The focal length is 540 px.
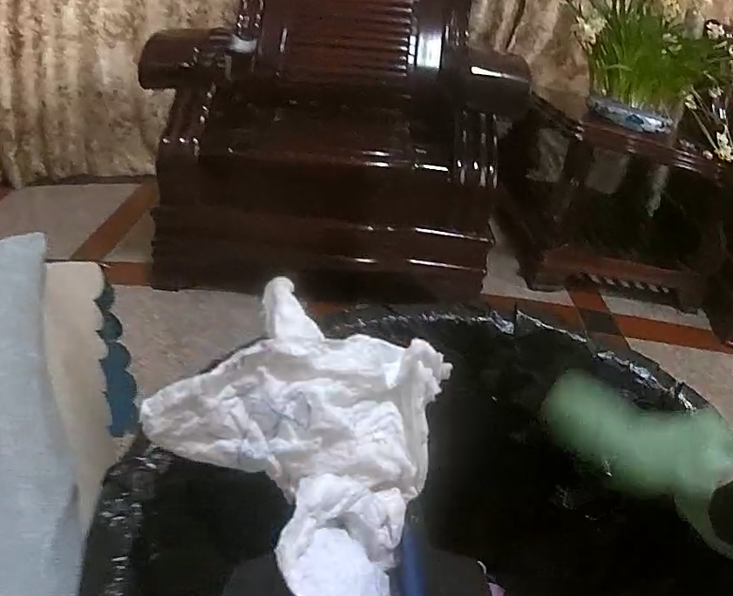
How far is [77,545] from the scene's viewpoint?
0.572ft

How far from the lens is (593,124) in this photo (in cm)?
124.2

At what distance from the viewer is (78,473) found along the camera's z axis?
217 millimetres

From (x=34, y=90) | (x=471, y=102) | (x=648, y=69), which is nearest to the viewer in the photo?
(x=471, y=102)

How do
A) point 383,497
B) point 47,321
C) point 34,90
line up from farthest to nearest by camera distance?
point 34,90 > point 47,321 > point 383,497

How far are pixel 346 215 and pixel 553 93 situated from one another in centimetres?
85.4

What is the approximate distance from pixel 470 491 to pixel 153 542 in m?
0.230

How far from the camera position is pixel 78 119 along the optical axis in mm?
1807

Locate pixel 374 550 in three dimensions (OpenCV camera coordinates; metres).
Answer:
(0.002, 0.047, 0.093)

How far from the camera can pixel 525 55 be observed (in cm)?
158.0

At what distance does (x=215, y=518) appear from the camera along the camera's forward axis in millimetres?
234

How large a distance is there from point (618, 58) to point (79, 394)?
138.4 centimetres

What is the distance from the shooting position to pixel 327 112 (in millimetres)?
1514

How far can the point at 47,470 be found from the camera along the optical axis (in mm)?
200

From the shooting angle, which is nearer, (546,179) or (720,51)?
(720,51)

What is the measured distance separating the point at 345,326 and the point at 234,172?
3.043 ft

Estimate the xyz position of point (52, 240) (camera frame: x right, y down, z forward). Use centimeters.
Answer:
(-98.0, -21.1, 147.4)

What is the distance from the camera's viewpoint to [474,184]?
1.127 meters

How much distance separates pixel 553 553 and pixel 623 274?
4.281ft

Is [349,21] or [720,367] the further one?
[349,21]

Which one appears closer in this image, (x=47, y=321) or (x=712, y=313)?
(x=47, y=321)

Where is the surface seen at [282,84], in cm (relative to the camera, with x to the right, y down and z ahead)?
(-24.7, -65.6, 152.8)

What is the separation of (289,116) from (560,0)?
3.129 feet
